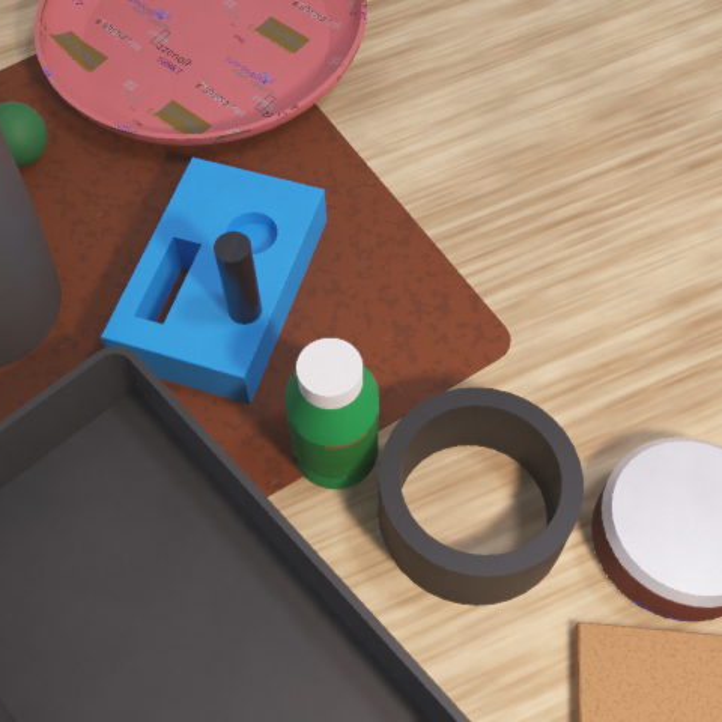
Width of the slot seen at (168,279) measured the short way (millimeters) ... 18
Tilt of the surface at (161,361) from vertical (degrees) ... 1
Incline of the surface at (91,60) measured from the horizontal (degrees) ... 0
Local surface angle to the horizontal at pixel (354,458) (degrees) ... 90
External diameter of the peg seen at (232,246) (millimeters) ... 19
